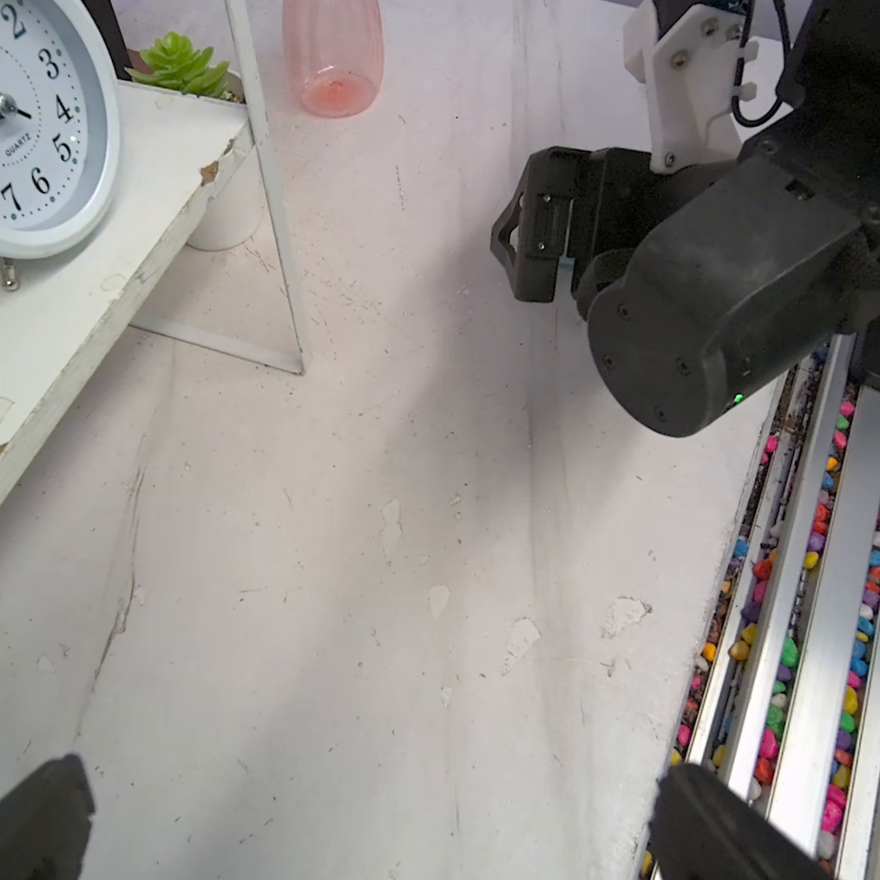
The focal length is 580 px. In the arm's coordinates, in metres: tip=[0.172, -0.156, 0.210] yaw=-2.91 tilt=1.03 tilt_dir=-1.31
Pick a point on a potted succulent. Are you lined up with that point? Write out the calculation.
Potted succulent: pixel (181, 65)
Going straight down, the gripper lands at: (401, 835)
Offset right in the image ~ -0.130 m
Offset up in the image ~ 0.390 m
Image right, in the arm's axes = (cos(yaw), sin(yaw)) = (cos(-2.91), sin(-2.91)) = (-0.973, -0.230)
Image up, in the arm's axes = (-sin(yaw), cos(yaw)) = (0.230, -0.973)
Move = offset right * image right + offset up * image up = -0.130 * (-0.973, -0.230) + 0.390 * (0.230, -0.973) = (0.216, -0.350) m
Goal = tip + move = (0.172, -0.156) + (0.216, -0.350) = (0.388, -0.506) m
Length of the move = sqrt(0.216**2 + (-0.350)**2) = 0.411 m
Lined up (within 0.02 m)? 0.411 >= 0.02, so no
